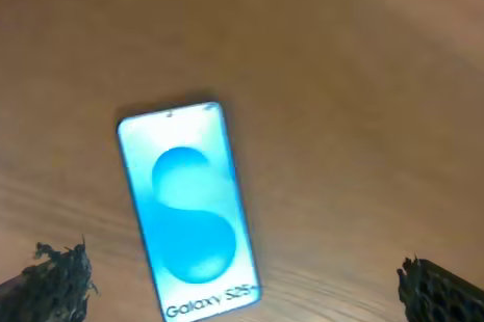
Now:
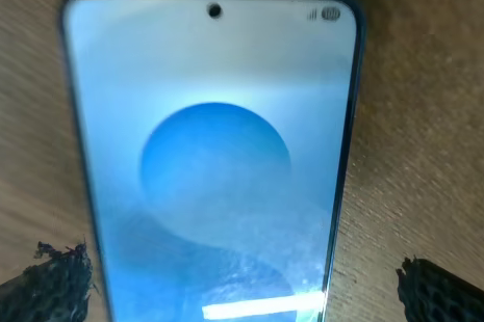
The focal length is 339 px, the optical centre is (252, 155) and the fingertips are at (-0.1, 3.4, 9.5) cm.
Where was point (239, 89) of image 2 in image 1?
[184, 141]
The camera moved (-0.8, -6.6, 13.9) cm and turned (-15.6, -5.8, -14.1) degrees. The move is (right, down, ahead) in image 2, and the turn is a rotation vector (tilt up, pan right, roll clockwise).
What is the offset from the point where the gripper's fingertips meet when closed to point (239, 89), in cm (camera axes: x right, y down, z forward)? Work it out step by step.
Match in image 1: (184, 141)
Lens distortion: small
Without the rotation = (184, 141) rotated by (15.6, 5.8, 14.1) degrees = (234, 34)
Disparity in y = 34 - 89 = -55 px
Pixels from centre = 34 - 155 = -121 px
Depth = (focal length · move down - pixels from centre · move ahead) / disparity = (339 · (-6.6) - (-121) · 13.9) / (-55) = (-2237.4 - (-1681.9)) / (-55) = -555.5 / (-55) = 10.1 cm
Right of the camera = (x - centre x) · depth / focal length = (239 - 252) · 10.1 / 339 = -0.4 cm
Down from the camera = (y - centre y) · depth / focal length = (89 - 155) · 10.1 / 339 = -2.0 cm
Offset = (right, down, depth) - fingertips = (-0.4, -2.0, 10.1) - (-0.1, 3.4, 9.5) = (-0.3, -5.4, 0.6) cm
Is that point where the fingertips would close? no
